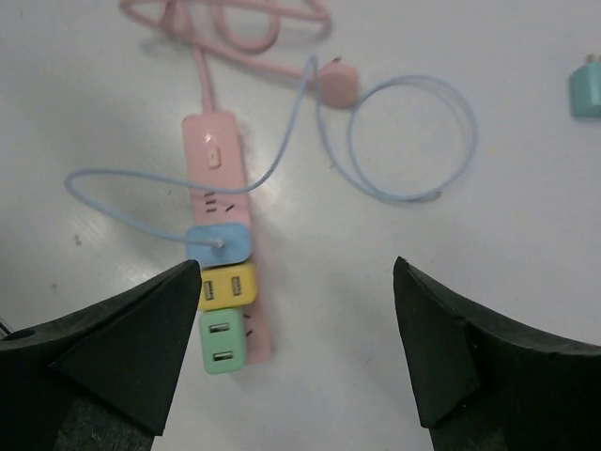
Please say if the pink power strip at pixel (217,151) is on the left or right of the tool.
left
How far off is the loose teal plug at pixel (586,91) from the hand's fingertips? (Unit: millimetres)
357mm
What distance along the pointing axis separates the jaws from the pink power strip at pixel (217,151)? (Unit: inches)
5.7in
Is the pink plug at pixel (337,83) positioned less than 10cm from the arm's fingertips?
no
